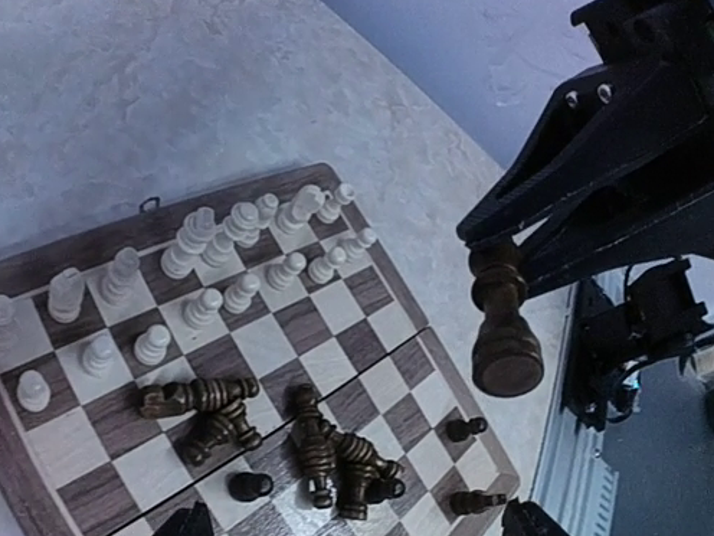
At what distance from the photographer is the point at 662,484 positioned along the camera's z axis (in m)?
0.520

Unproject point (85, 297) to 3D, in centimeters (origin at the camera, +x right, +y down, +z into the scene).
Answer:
(-13.8, 1.4, 23.3)

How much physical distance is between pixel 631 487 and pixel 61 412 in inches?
21.63

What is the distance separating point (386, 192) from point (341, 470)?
0.253 m

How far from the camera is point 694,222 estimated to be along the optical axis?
121 mm

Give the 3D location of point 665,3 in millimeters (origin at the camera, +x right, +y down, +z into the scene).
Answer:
(87, -75, 112)

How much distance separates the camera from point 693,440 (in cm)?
62.4

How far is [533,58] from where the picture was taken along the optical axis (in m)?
0.568

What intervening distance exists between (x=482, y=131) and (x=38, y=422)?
0.621m

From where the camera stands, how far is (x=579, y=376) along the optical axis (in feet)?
1.582

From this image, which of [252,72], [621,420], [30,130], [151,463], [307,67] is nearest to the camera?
[151,463]

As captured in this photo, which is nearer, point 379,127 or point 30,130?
point 30,130

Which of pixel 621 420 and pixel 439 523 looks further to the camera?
pixel 621 420

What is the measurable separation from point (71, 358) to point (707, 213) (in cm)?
26.1

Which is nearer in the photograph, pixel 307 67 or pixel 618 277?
pixel 307 67

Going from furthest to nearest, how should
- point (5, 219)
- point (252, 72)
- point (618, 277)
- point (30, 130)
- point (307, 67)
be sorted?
1. point (618, 277)
2. point (307, 67)
3. point (252, 72)
4. point (30, 130)
5. point (5, 219)

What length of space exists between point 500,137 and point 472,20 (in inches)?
6.53

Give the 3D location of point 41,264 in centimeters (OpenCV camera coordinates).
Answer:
(-16.1, -0.3, 22.5)

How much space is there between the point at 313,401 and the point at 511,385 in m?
0.171

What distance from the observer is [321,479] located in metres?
0.252

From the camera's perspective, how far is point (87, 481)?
19.5 centimetres

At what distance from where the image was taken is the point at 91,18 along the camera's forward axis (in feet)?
1.115

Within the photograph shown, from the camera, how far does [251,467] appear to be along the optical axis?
244mm
